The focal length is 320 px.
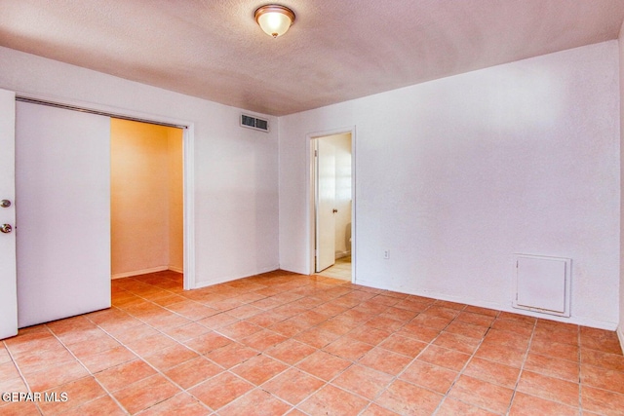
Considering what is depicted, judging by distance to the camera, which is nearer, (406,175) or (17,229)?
(17,229)

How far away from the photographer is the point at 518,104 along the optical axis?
3023mm

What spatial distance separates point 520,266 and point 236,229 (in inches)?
132

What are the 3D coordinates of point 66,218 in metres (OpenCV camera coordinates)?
(-2.33, 0.10, 3.05)

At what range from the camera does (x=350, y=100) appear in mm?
4168

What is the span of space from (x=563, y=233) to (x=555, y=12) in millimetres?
1777

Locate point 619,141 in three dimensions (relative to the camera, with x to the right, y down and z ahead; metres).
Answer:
(2.48, -0.53, 2.59)

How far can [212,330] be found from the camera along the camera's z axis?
2736 millimetres

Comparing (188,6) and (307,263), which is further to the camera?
(307,263)

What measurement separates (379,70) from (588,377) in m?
2.88

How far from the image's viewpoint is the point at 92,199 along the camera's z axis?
3.21 meters

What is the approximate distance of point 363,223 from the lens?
409cm

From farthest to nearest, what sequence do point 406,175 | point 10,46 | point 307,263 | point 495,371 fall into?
point 307,263 → point 406,175 → point 10,46 → point 495,371

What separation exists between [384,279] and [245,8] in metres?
3.14

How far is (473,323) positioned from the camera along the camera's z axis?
2.86 metres

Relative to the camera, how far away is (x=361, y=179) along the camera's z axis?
4086mm

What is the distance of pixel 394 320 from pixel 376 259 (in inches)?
43.3

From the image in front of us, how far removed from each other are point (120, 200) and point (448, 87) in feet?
14.9

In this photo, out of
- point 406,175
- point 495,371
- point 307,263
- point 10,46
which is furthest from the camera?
point 307,263

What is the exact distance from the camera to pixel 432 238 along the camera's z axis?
354cm

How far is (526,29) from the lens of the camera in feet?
7.95

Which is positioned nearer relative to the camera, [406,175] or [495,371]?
[495,371]

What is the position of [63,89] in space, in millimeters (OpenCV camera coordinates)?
(-2293, -1099, 2975)
